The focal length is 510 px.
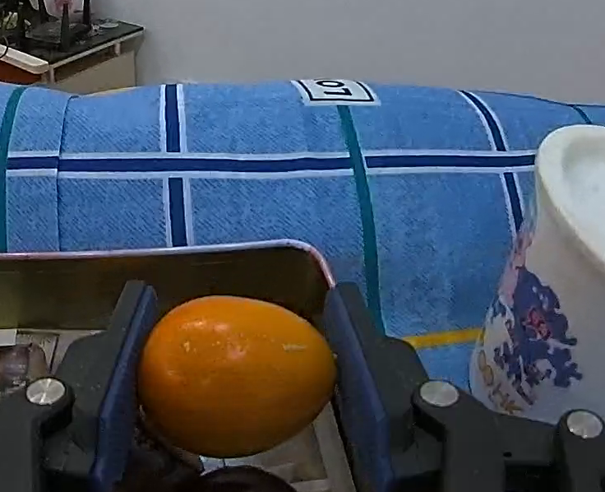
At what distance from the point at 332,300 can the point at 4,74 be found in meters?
1.46

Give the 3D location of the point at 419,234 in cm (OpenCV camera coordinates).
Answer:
(5.1, -0.4, 21.7)

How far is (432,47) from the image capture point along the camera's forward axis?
3.326 feet

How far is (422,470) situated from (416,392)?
0.02 meters

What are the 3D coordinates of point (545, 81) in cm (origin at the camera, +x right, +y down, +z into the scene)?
(52.1, -32.1, 93.5)

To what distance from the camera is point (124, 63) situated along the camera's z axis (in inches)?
53.71

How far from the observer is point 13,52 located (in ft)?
3.68

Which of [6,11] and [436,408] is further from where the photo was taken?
[6,11]

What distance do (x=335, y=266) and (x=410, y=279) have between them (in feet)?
0.11

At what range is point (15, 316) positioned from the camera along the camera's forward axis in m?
0.17

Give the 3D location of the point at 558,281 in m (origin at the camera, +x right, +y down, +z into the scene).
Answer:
(0.073, 0.012, 0.131)

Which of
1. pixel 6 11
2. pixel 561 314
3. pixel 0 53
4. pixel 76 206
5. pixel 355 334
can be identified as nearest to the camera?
pixel 355 334

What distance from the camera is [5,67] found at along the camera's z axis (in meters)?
1.18

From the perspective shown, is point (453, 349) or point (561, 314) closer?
point (561, 314)

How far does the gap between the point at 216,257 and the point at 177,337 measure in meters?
0.07

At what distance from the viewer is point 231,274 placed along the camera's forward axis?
176 mm

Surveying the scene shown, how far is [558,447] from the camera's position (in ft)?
0.25

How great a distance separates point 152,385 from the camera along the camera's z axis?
96 millimetres

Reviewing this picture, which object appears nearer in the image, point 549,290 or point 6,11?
point 549,290

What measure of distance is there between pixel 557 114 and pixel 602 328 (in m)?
0.18

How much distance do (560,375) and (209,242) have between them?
0.451 ft

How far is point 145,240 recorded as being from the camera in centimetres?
19.3

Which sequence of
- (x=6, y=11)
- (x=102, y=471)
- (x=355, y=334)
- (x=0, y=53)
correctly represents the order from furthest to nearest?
(x=6, y=11)
(x=0, y=53)
(x=355, y=334)
(x=102, y=471)
